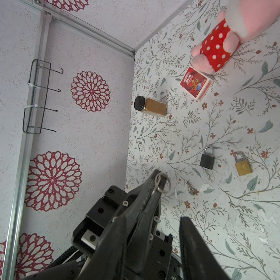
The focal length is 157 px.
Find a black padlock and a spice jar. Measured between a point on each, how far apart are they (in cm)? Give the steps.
Black padlock: pixel (206, 159), depth ≈ 37.7 cm
Spice jar: pixel (152, 108), depth ≈ 49.1 cm
Offset in the image plane ≈ 18.8 cm
Depth offset = 49.1 - 37.7 = 11.4 cm
Straight-line distance = sqrt(offset in the image plane^2 + depth offset^2) = sqrt(18.8^2 + 11.4^2) = 22.0 cm
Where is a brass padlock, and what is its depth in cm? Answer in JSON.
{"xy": [243, 166], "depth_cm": 31.1}
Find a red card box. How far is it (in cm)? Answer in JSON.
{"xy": [196, 83], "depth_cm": 41.7}
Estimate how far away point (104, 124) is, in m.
0.730
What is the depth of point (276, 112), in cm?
28.8
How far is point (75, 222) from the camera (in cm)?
63.8
